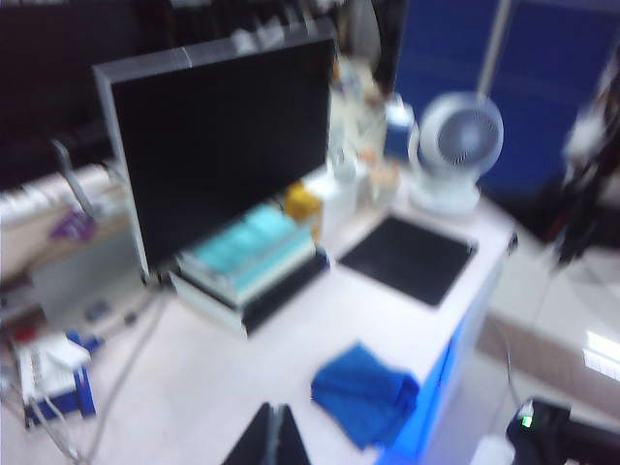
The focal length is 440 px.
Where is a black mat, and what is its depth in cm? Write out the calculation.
Pixel: (407, 258)
Opposite edges: (367, 235), (457, 277)
Apparent size = sqrt((457 - 367)^2 + (277 - 235)^2) = 99 px
Physical size ≈ 25.9 cm
Depth = focal length * physical size / apparent size = 440 * 25.9 / 99 = 115.1 cm
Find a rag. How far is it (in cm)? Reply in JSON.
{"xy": [364, 392], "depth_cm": 75.7}
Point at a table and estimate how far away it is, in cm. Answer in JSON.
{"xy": [212, 387], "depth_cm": 77.4}
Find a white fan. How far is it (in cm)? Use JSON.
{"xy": [455, 146], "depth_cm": 107.6}
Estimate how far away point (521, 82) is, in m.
1.319
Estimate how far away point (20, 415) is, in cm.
70.9
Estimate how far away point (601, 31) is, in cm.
116.3
